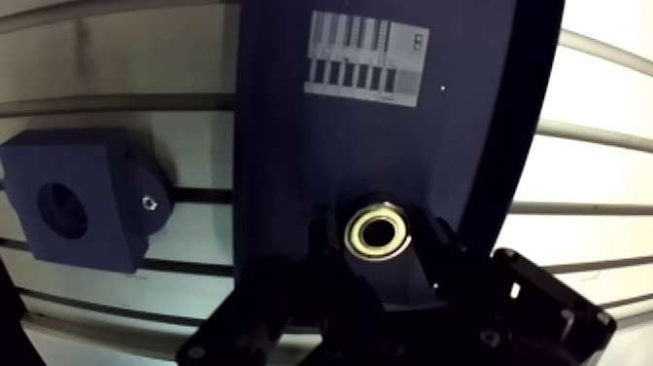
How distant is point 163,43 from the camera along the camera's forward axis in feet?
0.493

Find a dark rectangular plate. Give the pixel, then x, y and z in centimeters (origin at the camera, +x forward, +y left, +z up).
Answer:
(292, 117), at (16.2, 0.9, 3.0)

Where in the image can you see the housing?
(68, 200)

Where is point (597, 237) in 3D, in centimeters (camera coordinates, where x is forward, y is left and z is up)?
(20.7, -20.3, -3.6)

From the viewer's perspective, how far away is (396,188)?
0.587 ft

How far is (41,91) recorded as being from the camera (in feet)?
0.512

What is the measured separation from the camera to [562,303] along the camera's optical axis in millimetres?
98

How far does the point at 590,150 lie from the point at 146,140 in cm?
24.9

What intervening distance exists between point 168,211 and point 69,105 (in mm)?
81

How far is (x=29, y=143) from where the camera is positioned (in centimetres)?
14.9

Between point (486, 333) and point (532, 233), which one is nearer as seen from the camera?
point (486, 333)

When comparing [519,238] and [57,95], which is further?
[519,238]

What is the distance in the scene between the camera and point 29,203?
0.529 ft

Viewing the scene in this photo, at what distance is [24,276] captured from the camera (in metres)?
0.220

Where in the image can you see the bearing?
(379, 234)

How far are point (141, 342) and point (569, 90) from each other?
1.059 feet

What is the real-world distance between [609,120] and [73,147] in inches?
11.35

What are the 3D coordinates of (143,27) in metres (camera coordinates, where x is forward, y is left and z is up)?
(0.146, 0.077, 0.072)

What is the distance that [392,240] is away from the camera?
0.180 metres
